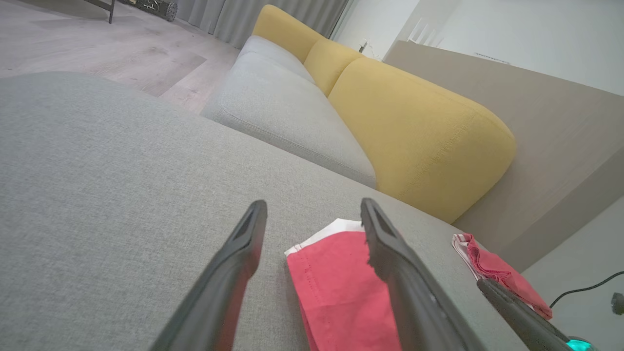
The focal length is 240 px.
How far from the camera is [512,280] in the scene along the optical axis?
40.2cm

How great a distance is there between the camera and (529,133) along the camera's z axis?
759mm

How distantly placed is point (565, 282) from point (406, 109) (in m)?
0.773

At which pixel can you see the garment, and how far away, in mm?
(341, 292), 196 mm

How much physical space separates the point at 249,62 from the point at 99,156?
1035mm

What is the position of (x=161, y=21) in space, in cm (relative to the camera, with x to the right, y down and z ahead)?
(-155.7, -170.5, 237.7)

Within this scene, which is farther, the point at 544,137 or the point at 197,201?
the point at 544,137

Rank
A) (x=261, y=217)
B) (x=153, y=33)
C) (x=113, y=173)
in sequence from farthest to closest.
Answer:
(x=153, y=33) > (x=113, y=173) > (x=261, y=217)

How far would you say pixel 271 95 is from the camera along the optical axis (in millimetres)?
774

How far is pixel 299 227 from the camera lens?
0.953 ft

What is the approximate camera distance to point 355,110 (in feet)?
3.956

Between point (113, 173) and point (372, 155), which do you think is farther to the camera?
point (372, 155)

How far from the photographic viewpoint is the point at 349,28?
2726 millimetres

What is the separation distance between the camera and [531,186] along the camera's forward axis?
0.709 m

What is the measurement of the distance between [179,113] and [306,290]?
356 millimetres

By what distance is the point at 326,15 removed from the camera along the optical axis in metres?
3.232

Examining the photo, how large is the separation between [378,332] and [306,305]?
68 mm

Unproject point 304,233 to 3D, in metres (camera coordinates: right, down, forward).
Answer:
(-0.009, 0.058, 0.288)
